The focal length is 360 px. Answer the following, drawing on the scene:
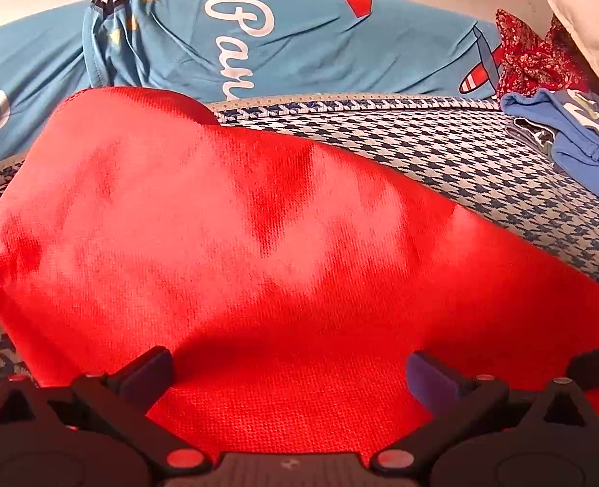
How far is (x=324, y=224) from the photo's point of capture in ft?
0.576

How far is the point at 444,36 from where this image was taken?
19.13 inches

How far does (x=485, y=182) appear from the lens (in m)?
0.308

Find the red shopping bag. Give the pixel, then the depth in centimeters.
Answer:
(238, 262), 16.3 centimeters

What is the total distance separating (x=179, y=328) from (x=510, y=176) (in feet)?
1.153

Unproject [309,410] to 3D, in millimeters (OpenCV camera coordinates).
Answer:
(4, 65, 128)

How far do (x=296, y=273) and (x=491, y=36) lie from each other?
2.186 feet

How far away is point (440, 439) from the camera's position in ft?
0.206

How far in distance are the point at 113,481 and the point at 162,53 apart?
398mm

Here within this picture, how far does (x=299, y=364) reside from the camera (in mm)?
143

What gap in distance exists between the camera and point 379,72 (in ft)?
1.496

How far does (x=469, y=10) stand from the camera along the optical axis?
56.4 cm

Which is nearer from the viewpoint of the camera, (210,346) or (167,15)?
(210,346)

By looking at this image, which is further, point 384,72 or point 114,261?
point 384,72

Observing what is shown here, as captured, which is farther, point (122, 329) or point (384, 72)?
point (384, 72)

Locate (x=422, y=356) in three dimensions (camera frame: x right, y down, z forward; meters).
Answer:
(0.048, 0.042, 0.126)

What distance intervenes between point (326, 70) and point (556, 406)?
0.443 meters

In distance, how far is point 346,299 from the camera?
163mm
